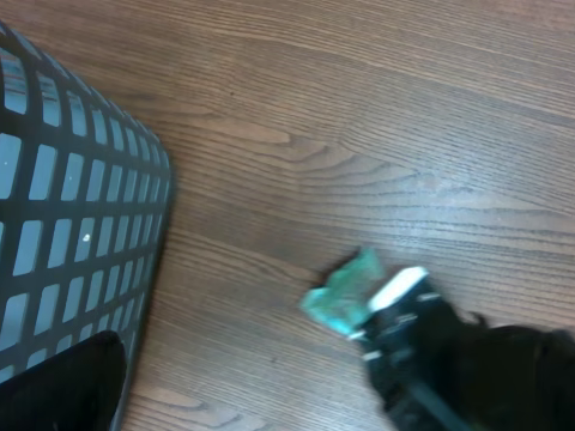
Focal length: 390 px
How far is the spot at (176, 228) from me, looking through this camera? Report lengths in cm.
From where the picture was taken, the spot at (176, 228) is about 40.7 centimetres away.
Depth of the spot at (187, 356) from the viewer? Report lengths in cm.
The spot at (187, 356) appears at a camera distance of 40.7 centimetres.
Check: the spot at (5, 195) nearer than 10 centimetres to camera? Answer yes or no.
No
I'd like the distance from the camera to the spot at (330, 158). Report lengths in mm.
The distance between the lens and the spot at (330, 158) is 385 millimetres.
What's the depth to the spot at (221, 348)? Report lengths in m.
The range from the camera to the spot at (221, 348) is 0.402 metres.
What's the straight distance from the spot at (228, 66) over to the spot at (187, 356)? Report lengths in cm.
The straight-line distance between the spot at (228, 66) and the spot at (187, 356) is 29.8 centimetres.
